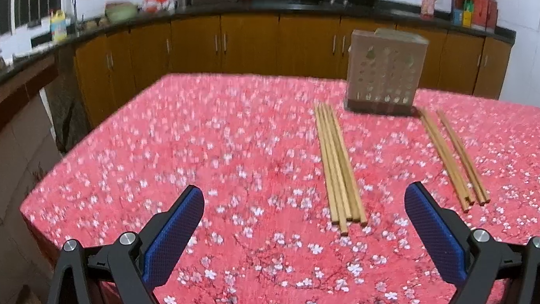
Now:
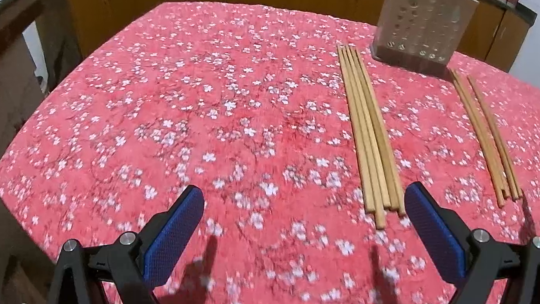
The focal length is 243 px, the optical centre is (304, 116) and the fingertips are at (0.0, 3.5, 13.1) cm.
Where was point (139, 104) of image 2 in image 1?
[156, 158]
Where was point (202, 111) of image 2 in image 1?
[207, 162]
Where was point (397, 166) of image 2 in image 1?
[360, 190]
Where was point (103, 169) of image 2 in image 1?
[130, 202]
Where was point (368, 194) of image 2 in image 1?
[333, 211]
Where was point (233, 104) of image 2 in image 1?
[230, 156]
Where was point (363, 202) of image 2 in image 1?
[330, 217]
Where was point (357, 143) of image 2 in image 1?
[325, 176]
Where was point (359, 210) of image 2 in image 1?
[327, 223]
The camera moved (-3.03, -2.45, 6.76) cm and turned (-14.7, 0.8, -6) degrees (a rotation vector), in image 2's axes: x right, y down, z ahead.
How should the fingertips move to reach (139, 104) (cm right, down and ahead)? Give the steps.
Match in image 1: (156, 158)
Lens distortion: too large to triangulate
Depth ≈ 21.1 cm
Right of the camera ≈ -17.3 cm
Down from the camera ≈ -1.2 cm
From the fingertips = (right, down, depth) - fingertips = (-17.3, -1.2, 21.1) - (0.0, 3.5, 13.1) = (-17.3, -4.7, 8.0) cm
Would the fingertips close on that exact spot? no
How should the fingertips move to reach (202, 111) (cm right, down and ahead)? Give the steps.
Match in image 1: (207, 162)
Lens distortion: too large to triangulate
Depth ≈ 21.8 cm
Right of the camera ≈ -9.8 cm
Down from the camera ≈ -0.4 cm
From the fingertips = (right, down, depth) - fingertips = (-9.8, -0.4, 21.8) - (0.0, 3.5, 13.1) = (-9.8, -3.9, 8.7) cm
Would the fingertips close on that exact spot? no
